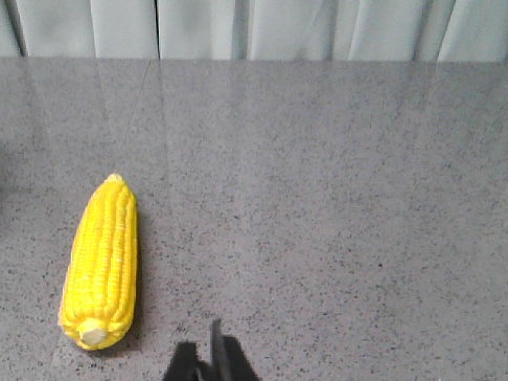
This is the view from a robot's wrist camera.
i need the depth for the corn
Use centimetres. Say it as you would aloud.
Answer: Thirty-three centimetres.
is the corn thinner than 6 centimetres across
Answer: Yes.
